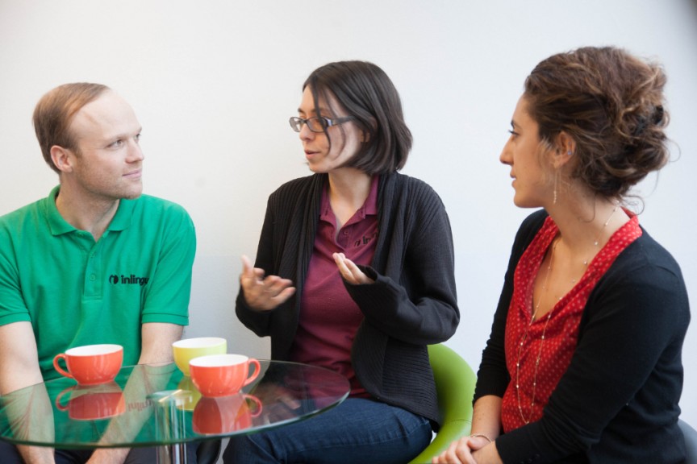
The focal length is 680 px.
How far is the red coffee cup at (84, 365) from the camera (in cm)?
148.8
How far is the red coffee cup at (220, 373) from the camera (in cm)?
134.5
